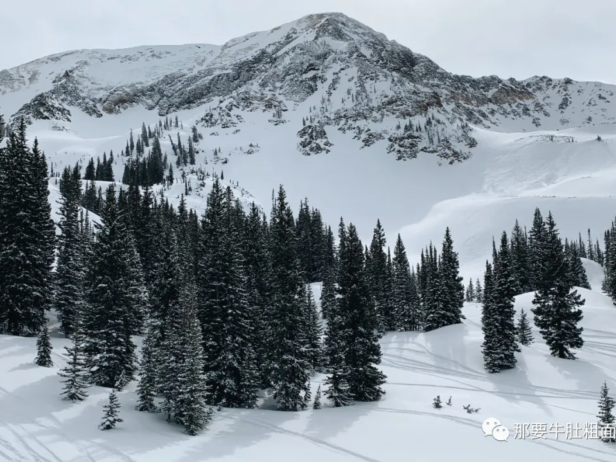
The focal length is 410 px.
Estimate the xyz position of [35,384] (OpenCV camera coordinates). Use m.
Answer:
(-15.90, 8.95, 24.20)

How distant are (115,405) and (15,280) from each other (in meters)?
19.7

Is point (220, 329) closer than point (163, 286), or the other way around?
point (220, 329)

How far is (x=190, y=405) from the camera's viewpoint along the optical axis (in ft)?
75.4

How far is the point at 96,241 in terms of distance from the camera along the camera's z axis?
1288 inches

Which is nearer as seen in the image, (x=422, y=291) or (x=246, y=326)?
(x=246, y=326)

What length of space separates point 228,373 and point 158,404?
18.7ft

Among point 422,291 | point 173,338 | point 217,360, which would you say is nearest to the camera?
point 173,338

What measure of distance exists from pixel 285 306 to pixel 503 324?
2323 centimetres

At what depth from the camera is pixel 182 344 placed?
2521cm

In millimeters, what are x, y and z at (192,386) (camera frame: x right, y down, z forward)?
(-6483, 8724, 23253)

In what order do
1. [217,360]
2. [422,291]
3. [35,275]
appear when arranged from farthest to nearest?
[422,291], [35,275], [217,360]

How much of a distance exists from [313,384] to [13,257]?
1075 inches

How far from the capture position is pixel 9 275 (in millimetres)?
33539

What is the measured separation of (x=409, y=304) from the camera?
211 ft

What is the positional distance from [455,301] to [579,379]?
850 inches

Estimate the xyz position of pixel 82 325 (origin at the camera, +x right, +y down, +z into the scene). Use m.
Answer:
(-16.29, 6.83, 30.01)

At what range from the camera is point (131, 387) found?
30038mm

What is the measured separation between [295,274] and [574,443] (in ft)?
64.6

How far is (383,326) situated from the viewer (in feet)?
206

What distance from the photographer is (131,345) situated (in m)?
30.7

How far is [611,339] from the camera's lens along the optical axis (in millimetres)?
49515

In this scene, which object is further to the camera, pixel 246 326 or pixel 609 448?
pixel 246 326
